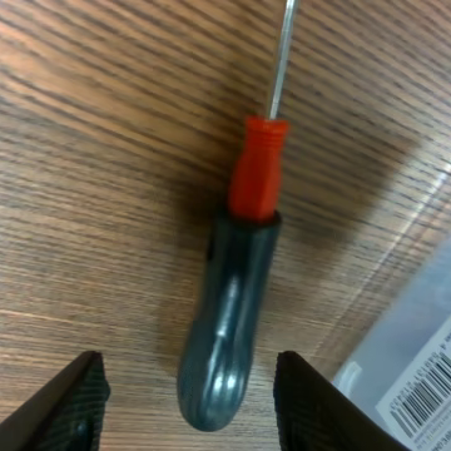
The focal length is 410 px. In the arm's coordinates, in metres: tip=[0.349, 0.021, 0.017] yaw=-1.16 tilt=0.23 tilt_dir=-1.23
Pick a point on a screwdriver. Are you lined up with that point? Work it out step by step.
Screwdriver: pixel (219, 346)
Where the gripper would land: (167, 292)
Gap right in the image ~ 0.012 m
Gap up in the image ~ -0.007 m
Image right, in the arm's axes = (cos(yaw), sin(yaw)) = (cos(-1.16), sin(-1.16)) = (0.399, -0.917)
Image up, in the arm's axes = (-sin(yaw), cos(yaw)) = (0.917, 0.399)
Move = gap right * image right + gap up * image up = 0.012 * (0.399, -0.917) + (-0.007) * (0.917, 0.399) = (-0.002, -0.014) m
Goal = tip + move = (0.349, 0.021) + (-0.002, -0.014) = (0.347, 0.007) m
Length of the move = sqrt((-0.002)**2 + (-0.014)**2) = 0.014 m
Lined up (within 0.02 m)? 0.014 < 0.02, so yes
